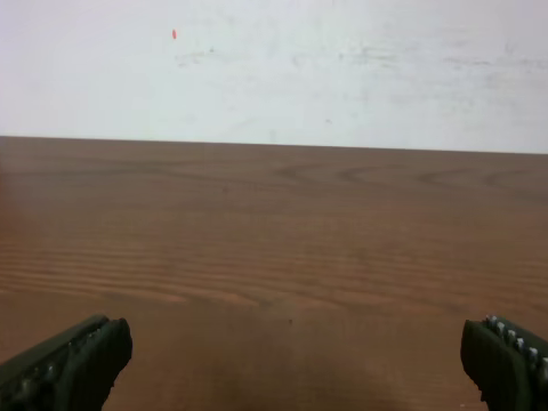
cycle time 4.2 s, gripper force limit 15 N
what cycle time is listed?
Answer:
The cycle time is 4.2 s.
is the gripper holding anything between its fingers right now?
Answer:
No, there's nothing between the fingers.
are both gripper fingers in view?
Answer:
yes, both
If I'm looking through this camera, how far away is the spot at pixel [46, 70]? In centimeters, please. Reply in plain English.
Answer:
In camera coordinates, the spot at pixel [46, 70] has a depth of 59.0 centimeters.
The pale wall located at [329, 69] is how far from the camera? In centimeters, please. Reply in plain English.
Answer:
The pale wall located at [329, 69] lies at roughly 54.9 centimeters from the camera.
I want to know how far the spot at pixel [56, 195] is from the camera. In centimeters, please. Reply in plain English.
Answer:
The spot at pixel [56, 195] has a depth from the camera of 48.8 centimeters.
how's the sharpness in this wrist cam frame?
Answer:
a bit soft
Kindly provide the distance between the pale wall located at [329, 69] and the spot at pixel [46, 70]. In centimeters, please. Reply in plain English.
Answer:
The straight-line distance between the pale wall located at [329, 69] and the spot at pixel [46, 70] is 43.5 centimeters.
